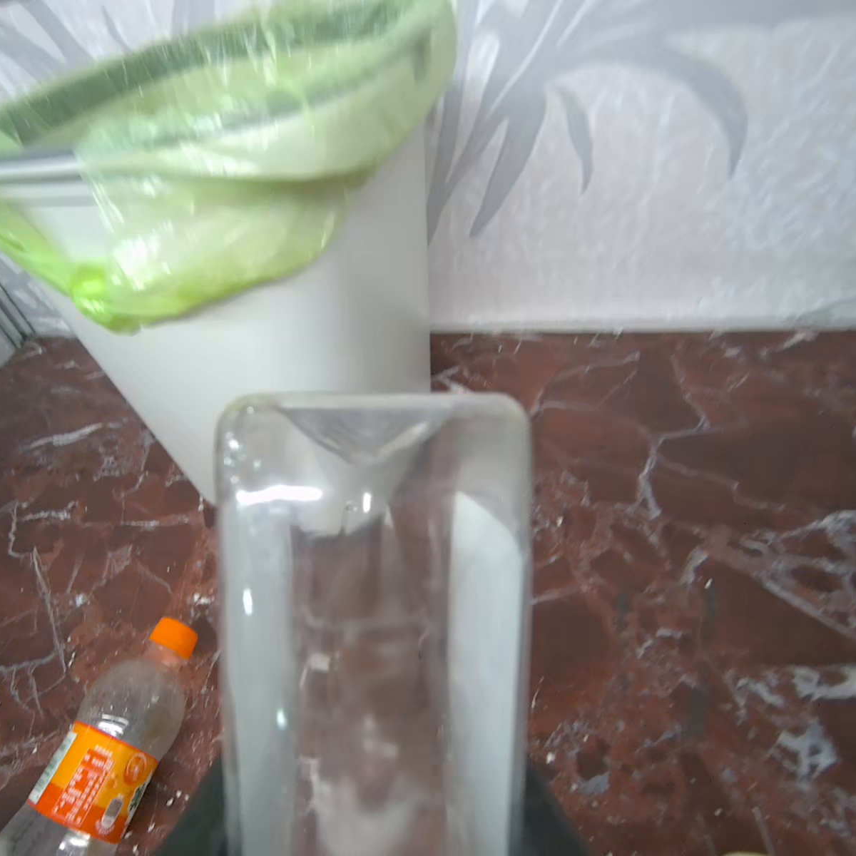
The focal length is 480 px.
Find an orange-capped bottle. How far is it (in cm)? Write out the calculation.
Location: (77, 812)
Endpoints: (69, 729), (150, 779)
Apparent size = √((150 − 69)² + (779 − 729)²) = 95 px
Physical size ≈ 5.5 cm
Depth = focal length × physical size / apparent size = 480 × 5.5 / 95 = 27.8 cm
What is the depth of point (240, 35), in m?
0.362
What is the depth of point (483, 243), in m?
0.542
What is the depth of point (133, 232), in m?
0.188
